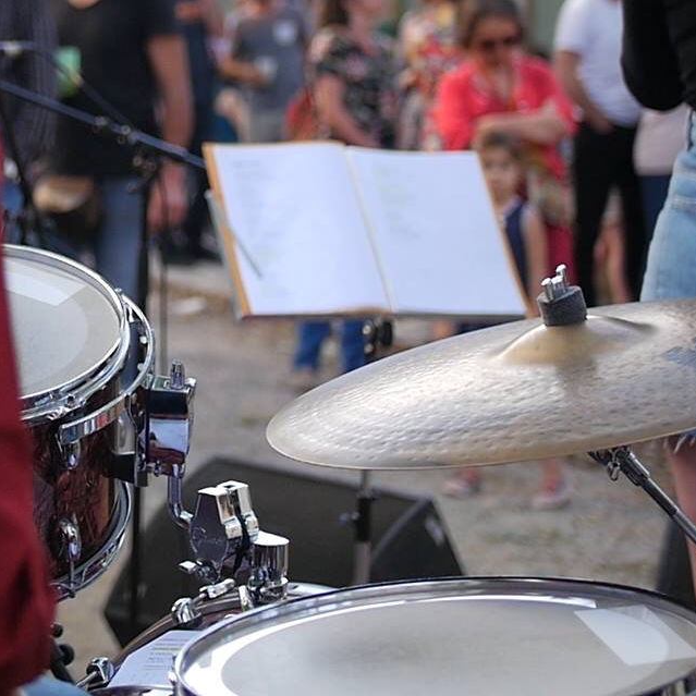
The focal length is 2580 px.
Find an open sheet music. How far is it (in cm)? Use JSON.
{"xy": [361, 231], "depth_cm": 326.9}
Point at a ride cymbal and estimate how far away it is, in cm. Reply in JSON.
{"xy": [582, 383], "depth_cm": 225.8}
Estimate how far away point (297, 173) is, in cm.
330.6
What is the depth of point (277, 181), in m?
3.305
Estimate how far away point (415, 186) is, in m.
3.347
